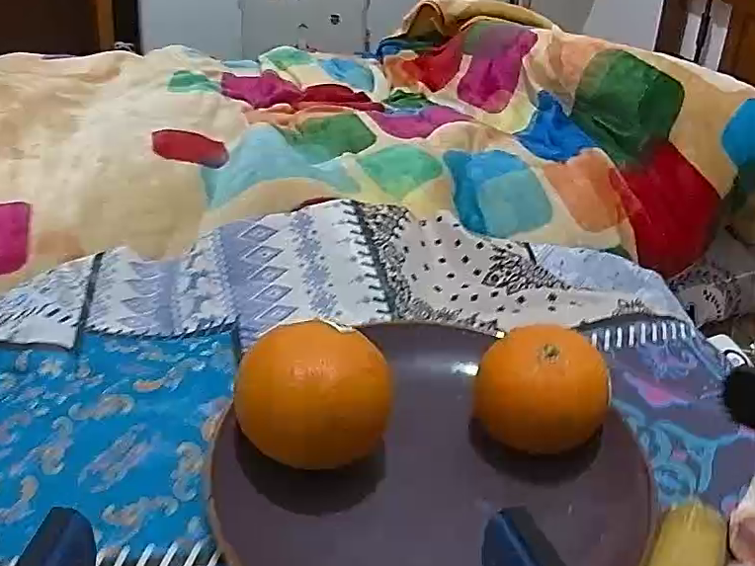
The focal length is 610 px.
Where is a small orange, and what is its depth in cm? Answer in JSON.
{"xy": [313, 385], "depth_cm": 23.5}
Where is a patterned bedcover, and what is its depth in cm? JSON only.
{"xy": [82, 390], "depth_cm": 30.3}
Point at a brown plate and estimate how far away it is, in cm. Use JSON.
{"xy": [363, 555], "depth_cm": 23.0}
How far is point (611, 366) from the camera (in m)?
0.32
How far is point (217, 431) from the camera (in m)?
0.26
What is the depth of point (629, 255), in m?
0.57
